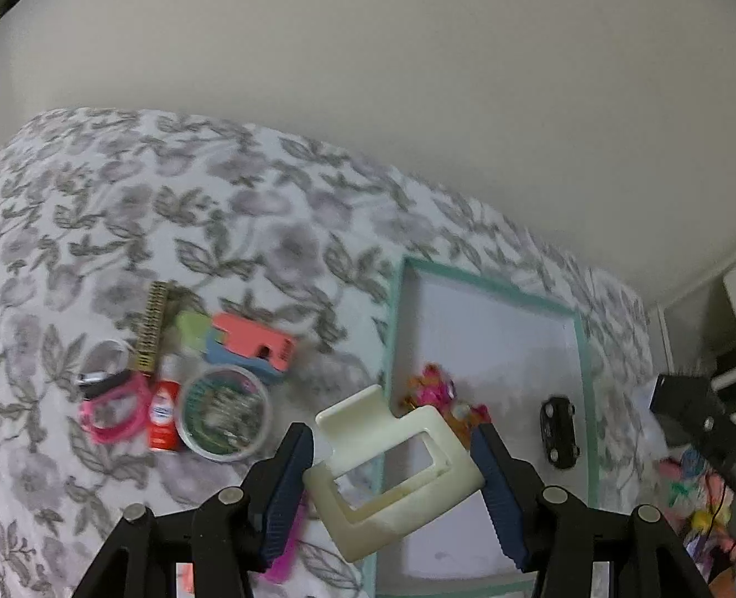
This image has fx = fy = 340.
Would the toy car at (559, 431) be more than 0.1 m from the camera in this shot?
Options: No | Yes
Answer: Yes
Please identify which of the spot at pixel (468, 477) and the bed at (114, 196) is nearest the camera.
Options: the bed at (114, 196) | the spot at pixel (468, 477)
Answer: the spot at pixel (468, 477)
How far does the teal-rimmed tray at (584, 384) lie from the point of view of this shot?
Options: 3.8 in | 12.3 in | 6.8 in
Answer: 12.3 in
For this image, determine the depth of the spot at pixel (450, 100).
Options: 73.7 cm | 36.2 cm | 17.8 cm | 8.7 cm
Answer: 36.2 cm
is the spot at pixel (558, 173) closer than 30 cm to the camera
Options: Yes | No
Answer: No
